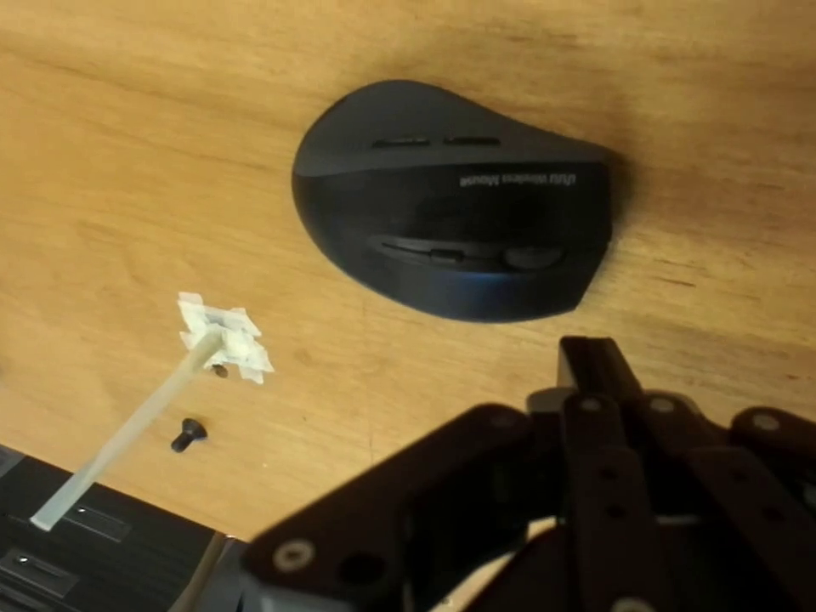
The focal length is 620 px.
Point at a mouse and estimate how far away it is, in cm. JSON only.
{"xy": [451, 203], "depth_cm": 16.4}
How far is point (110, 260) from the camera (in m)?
0.29
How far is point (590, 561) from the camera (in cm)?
7.6
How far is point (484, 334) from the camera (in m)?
0.24
